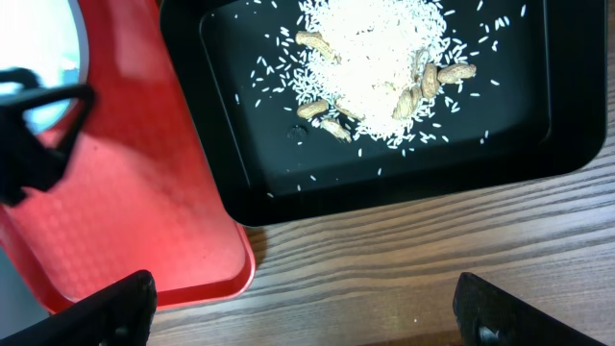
Input: how far forward along the gripper's pointing direction is the red tray near (x=131, y=216) relative to the finger tips
Give it in mm.
Output: 203 mm.
Input: Project the fingertip-to-black tray near (x=541, y=113) vector onto the approach axis: how long is it (mm)?
Output: The black tray near (x=541, y=113): 156 mm.
Input: What side-to-side motion aligns the claw with the red tray near (x=131, y=216) (mm)?
Output: Approximately 183 mm left.
Input: camera view, up or down, to get the fingers pointed at the black tray near (x=541, y=113)
Output: The gripper should go up.
Input: Give me the side offset to the black tray near (x=541, y=113), measured from the fingertips. Give it in mm.
Output: Looks like 175 mm right.
